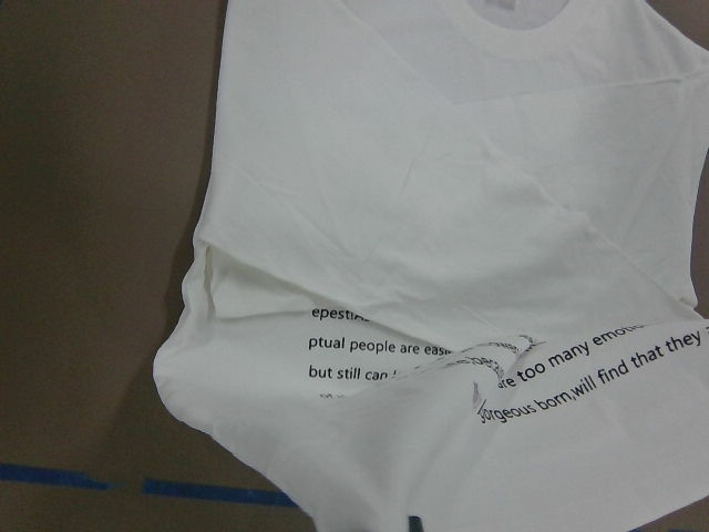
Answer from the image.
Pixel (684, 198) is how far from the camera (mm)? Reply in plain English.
Around 521 mm.
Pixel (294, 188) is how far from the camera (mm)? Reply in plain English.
Around 390 mm.
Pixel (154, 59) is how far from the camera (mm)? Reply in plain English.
Around 360 mm.
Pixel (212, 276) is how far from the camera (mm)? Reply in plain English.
Around 371 mm.
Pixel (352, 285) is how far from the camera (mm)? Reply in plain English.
Around 404 mm.
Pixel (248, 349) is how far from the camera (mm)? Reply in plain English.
Around 376 mm.
